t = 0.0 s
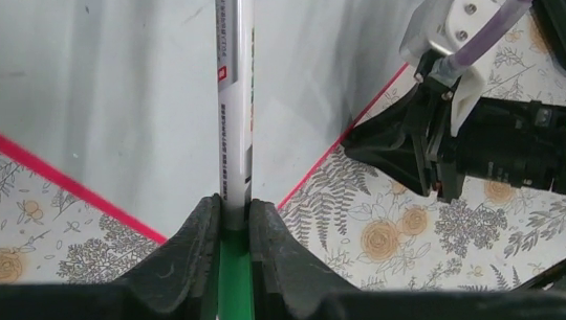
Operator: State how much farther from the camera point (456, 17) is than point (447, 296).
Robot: 0.213 meters
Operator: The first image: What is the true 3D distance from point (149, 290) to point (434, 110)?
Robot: 0.264 meters
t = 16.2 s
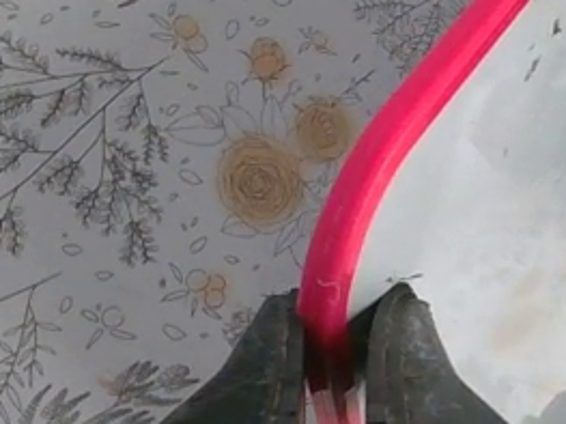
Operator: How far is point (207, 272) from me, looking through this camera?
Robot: 0.372 meters
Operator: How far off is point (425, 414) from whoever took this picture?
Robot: 0.093 meters
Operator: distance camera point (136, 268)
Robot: 0.359 meters
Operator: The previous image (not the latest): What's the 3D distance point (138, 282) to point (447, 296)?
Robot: 0.058 meters
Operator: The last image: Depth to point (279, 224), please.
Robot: 0.390 meters
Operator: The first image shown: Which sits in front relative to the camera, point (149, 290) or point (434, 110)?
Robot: Point (149, 290)
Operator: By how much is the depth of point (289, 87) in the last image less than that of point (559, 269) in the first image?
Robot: 0.103 meters
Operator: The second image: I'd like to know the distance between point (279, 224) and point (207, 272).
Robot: 0.038 meters
